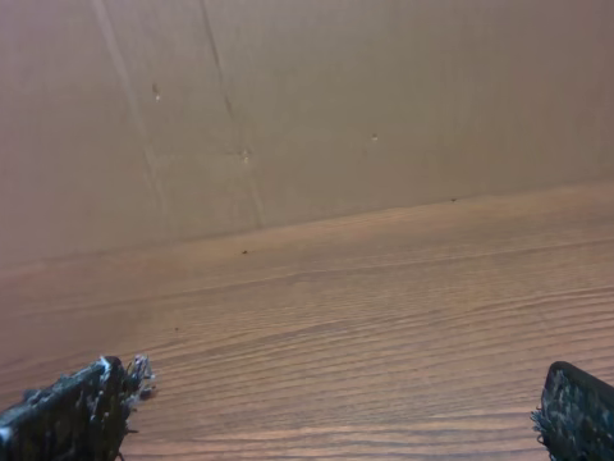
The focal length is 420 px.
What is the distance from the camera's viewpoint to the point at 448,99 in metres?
0.549

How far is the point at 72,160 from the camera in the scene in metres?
0.657

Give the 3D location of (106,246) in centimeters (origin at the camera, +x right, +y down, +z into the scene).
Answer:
(-32.9, 2.6, 71.6)

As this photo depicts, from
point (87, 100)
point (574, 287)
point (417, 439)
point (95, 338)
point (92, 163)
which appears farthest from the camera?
point (92, 163)

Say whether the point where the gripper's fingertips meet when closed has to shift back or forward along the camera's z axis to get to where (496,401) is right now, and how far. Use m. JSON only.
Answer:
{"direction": "forward", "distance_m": 0.191}

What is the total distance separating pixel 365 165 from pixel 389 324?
11.12 inches

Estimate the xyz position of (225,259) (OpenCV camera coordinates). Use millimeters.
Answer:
(-112, 40, 595)

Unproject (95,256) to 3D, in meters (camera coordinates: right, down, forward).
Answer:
(-0.344, 0.043, 0.709)

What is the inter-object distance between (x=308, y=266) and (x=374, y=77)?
0.267 meters

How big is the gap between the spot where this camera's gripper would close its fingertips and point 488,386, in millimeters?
255

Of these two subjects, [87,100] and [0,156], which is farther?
[0,156]

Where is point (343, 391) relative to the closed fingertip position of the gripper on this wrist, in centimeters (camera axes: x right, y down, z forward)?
(2.2, 9.4, 23.6)

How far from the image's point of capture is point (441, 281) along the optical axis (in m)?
0.430

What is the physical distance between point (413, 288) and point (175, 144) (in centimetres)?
40.7

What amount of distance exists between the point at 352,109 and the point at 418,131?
98mm

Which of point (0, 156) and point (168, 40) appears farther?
point (0, 156)

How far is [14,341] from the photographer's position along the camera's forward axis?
52.1cm

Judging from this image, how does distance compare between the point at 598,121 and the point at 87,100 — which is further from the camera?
the point at 87,100

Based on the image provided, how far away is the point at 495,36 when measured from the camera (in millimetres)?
508

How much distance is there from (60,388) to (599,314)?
0.393 meters

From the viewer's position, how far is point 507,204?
1.820ft

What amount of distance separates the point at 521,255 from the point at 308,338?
9.78 inches

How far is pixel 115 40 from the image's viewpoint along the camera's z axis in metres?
0.573

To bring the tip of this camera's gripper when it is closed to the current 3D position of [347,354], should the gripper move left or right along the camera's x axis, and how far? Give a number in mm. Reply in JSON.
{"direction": "right", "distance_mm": 28}

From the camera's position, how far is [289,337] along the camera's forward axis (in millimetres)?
406

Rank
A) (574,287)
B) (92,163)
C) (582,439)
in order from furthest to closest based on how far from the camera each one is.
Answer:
(92,163)
(574,287)
(582,439)

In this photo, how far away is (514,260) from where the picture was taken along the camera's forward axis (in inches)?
17.04
